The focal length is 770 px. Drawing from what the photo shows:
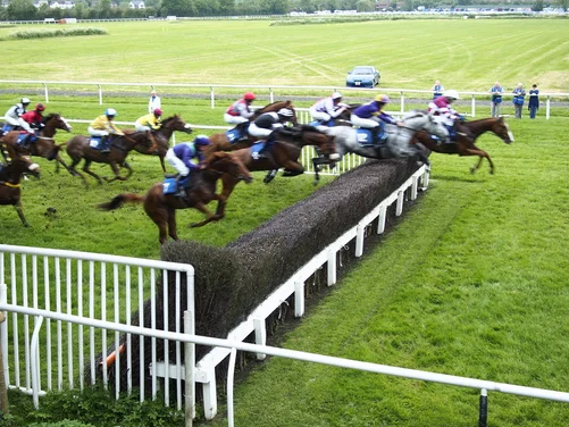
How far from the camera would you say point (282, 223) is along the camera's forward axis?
827 cm

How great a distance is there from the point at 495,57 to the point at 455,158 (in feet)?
96.0

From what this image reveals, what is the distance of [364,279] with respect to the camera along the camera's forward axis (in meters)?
8.86

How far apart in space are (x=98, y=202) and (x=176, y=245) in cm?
666

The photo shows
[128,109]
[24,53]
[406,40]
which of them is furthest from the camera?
[406,40]

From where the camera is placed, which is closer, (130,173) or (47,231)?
(47,231)

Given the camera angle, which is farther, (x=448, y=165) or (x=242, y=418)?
(x=448, y=165)

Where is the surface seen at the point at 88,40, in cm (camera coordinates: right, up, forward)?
(-1468, 1294, 5781)

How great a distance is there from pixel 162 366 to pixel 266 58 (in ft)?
134

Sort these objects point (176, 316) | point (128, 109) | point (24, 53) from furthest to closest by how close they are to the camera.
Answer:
point (24, 53)
point (128, 109)
point (176, 316)

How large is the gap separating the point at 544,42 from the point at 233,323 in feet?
165

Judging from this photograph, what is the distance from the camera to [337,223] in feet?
29.1

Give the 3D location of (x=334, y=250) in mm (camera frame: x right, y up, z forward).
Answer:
(556, -411, 8621)

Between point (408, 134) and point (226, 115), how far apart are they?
3060 mm

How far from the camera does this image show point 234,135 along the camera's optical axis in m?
12.0

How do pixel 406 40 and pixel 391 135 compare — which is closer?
pixel 391 135

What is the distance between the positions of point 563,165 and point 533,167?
648 mm

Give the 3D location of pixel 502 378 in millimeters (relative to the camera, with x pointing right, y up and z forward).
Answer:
(1773, -1344, 6310)

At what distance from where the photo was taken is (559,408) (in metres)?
5.86

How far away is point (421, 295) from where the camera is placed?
829cm

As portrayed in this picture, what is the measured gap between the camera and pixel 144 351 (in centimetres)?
579

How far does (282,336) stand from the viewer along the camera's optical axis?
731 cm

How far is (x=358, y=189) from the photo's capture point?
9.71 meters
